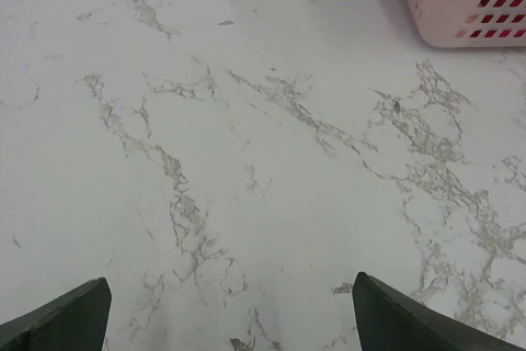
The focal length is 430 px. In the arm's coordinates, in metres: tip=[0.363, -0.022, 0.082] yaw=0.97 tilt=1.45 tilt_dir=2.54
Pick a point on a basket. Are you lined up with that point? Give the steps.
Basket: at (461, 8)
Spot straight below the gripper: (233, 349)
Offset right in the picture ≈ 0.148 m
Offset up in the picture ≈ 0.202 m
Picture right, in the arm's axes = (cos(yaw), sin(yaw)) = (cos(0.97), sin(0.97)) = (0.565, 0.825)
Picture up, in the arm's axes = (-sin(yaw), cos(yaw)) = (-0.825, 0.565)
Move = offset right * picture right + offset up * picture up = 0.148 * (0.565, 0.825) + 0.202 * (-0.825, 0.565) = (-0.083, 0.236) m
Goal = tip + move = (0.363, -0.022) + (-0.083, 0.236) = (0.280, 0.214) m
Length of the move = sqrt((-0.083)^2 + 0.236^2) = 0.250 m
Lined up (within 0.02 m)? 0.250 >= 0.02, so no
